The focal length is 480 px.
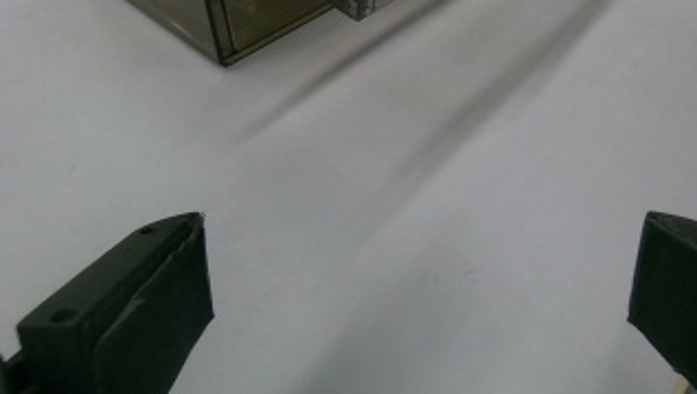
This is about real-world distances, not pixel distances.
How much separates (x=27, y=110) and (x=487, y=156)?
0.198 meters

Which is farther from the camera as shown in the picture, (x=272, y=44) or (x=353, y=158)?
(x=272, y=44)

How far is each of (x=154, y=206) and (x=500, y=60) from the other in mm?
176

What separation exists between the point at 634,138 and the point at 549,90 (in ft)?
0.146

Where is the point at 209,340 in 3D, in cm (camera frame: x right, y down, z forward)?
(-4.4, 4.6, 15.2)

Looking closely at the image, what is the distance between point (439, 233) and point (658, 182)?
10.0 centimetres

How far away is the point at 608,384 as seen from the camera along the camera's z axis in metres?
0.145

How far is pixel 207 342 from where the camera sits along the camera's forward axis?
0.499 feet

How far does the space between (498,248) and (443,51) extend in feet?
0.378

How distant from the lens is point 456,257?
0.171 m

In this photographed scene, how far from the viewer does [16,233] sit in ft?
0.573

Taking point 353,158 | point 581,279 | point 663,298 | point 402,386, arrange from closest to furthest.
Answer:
point 663,298, point 402,386, point 581,279, point 353,158

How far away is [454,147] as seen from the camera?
0.664 ft

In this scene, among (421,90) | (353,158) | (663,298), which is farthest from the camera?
(421,90)

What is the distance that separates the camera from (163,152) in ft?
0.649

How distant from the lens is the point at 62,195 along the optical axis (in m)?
0.184

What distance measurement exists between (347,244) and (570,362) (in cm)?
8.4

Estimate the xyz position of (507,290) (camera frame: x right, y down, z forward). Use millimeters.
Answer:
(56, 33, 163)

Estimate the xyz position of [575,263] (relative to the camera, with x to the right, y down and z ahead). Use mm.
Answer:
(83, 25, 170)

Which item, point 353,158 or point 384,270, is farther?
point 353,158

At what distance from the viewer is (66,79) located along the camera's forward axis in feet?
0.728

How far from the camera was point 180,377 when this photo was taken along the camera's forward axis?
5.72 inches

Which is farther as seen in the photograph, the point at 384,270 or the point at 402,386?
the point at 384,270
